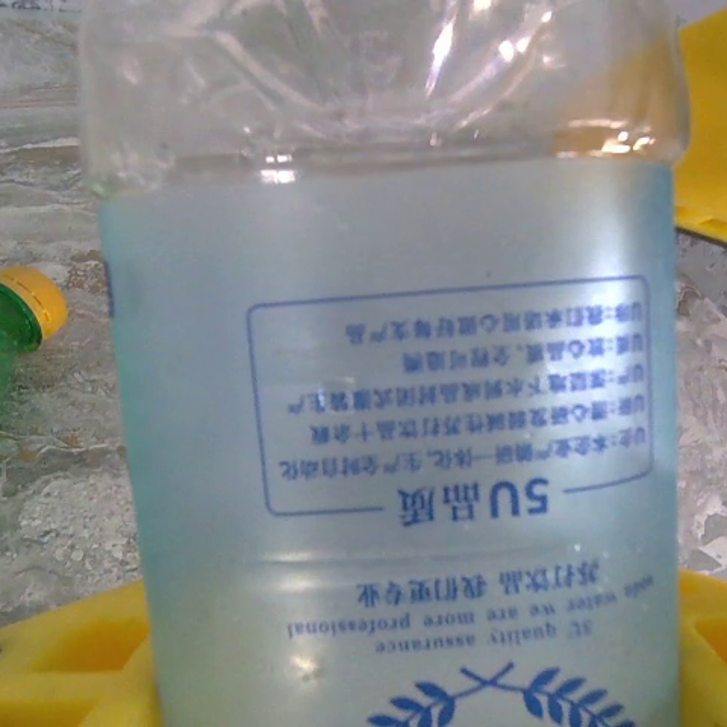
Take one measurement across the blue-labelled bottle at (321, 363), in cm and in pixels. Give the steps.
Actual size ≈ 5.1 cm
Opposite edges: (118, 363), (674, 363)
Size in the image = 674 − 118 = 556 px
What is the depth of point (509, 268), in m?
0.047
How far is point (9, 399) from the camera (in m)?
0.233
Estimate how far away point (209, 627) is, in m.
0.051
